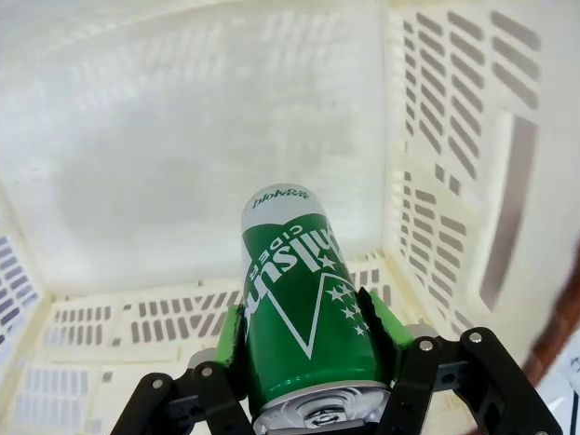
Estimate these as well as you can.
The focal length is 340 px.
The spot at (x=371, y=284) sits 29 centimeters from the camera.
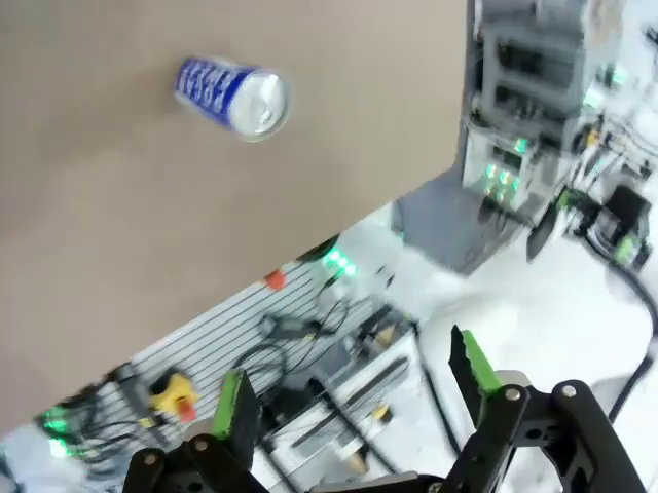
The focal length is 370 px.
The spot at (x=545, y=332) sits 286 centimeters from the camera.
